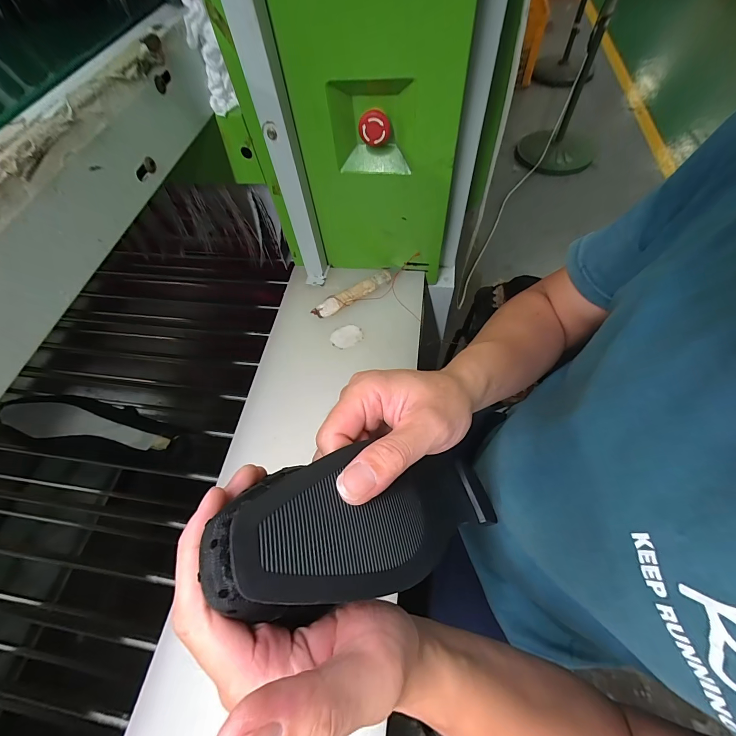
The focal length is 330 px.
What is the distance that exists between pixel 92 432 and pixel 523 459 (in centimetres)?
55.5

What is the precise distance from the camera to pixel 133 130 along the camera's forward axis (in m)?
0.30

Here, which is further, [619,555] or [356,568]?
[619,555]

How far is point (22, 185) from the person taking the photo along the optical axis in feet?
0.73

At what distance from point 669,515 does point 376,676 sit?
0.18 m

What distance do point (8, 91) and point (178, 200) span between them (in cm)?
22.5

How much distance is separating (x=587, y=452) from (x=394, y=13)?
341 mm

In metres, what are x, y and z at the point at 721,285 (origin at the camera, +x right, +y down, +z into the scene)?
(0.209, -0.049, 0.196)

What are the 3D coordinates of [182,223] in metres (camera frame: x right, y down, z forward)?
(-0.320, -0.249, 0.571)

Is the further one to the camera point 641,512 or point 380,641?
point 641,512

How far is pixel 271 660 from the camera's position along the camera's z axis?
0.14 meters

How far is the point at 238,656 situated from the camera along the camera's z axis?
13.8 cm

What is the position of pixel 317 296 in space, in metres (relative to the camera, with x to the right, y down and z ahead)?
(-0.087, -0.123, 0.570)

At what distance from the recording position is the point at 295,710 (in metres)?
0.11

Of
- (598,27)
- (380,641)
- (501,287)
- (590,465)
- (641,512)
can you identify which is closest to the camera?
(380,641)

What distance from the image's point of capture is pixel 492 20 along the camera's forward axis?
327 mm

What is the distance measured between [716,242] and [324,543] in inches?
11.56

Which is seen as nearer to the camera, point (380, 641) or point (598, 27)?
point (380, 641)

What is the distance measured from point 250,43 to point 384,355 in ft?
1.24

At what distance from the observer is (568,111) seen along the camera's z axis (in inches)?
69.12

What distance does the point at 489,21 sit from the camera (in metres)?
0.33

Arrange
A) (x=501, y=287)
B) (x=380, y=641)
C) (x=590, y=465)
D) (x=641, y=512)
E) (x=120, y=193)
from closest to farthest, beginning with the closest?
1. (x=380, y=641)
2. (x=641, y=512)
3. (x=590, y=465)
4. (x=120, y=193)
5. (x=501, y=287)

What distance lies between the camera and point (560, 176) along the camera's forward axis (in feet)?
5.80
